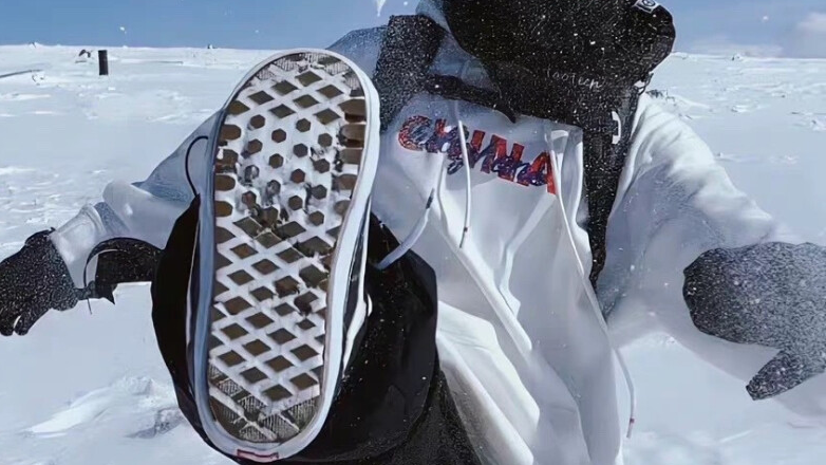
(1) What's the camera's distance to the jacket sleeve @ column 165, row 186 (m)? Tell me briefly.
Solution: I'd estimate 2.09 m.
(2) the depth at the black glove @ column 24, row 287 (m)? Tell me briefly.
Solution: Around 2.05 m.
